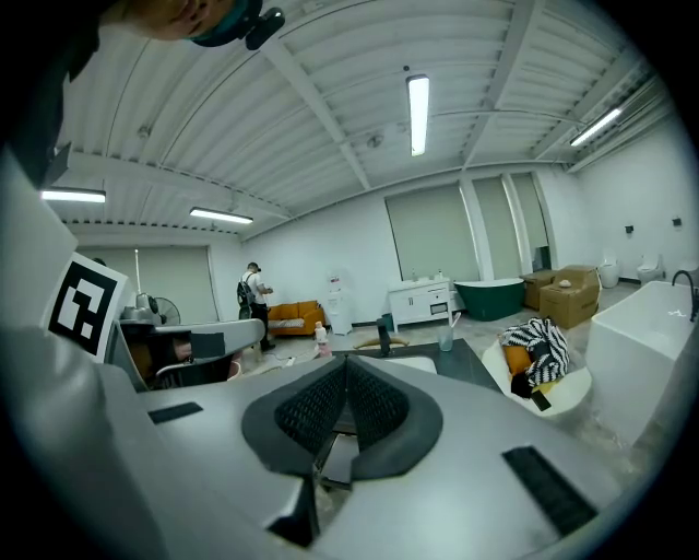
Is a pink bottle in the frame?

yep

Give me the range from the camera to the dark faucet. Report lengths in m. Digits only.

0.75

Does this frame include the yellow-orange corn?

nope

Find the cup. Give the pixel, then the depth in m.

(447, 338), 0.65 m

